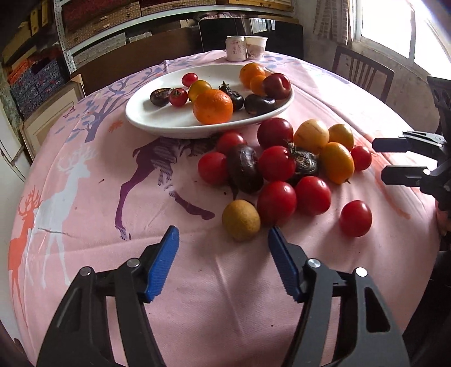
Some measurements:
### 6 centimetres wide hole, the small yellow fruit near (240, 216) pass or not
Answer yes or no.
yes

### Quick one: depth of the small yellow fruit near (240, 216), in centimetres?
11.1

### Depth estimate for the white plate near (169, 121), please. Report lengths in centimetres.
21.9

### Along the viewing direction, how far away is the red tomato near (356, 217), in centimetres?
10.1

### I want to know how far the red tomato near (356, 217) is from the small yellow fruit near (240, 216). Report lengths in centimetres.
9.0

